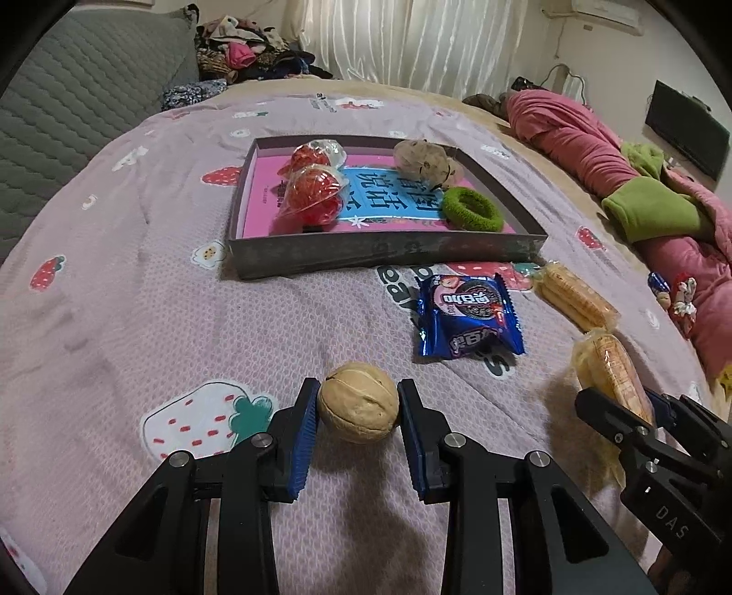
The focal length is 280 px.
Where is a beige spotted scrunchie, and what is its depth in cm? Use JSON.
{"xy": [427, 158], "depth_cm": 27.7}
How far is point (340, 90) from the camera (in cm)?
82.2
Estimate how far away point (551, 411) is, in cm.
14.5
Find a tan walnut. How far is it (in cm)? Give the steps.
Pixel: (359, 409)
Opposite edges: (318, 397), (398, 408)
Span in pixels = √((398 − 318)² + (408 − 397)²) = 81 px
True span ≈ 3.1 cm
Distance = focal length × true span ÷ span in pixels = 280 × 3.1 ÷ 81 = 10.7 cm
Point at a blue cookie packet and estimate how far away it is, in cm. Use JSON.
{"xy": [466, 313], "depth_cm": 16.9}
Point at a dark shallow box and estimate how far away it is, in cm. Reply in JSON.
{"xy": [384, 254], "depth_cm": 21.9}
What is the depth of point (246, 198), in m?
0.248
